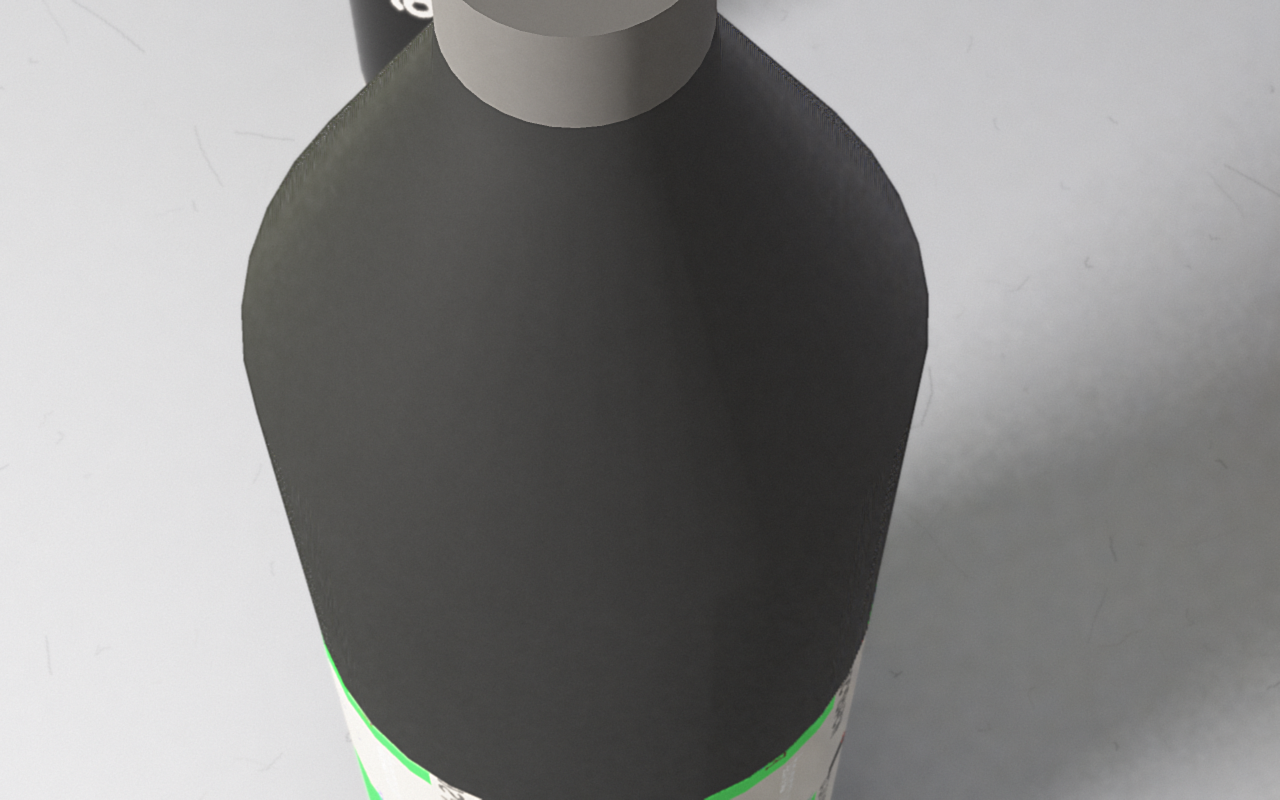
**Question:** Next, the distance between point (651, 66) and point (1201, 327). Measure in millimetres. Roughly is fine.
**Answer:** 357 millimeters

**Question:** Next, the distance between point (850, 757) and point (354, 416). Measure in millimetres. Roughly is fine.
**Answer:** 264 millimeters

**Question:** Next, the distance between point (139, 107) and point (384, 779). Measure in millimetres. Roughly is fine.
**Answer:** 262 millimeters

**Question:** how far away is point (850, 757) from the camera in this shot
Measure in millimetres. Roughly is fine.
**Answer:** 537 millimeters

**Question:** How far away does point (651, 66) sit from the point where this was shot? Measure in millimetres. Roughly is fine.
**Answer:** 253 millimeters

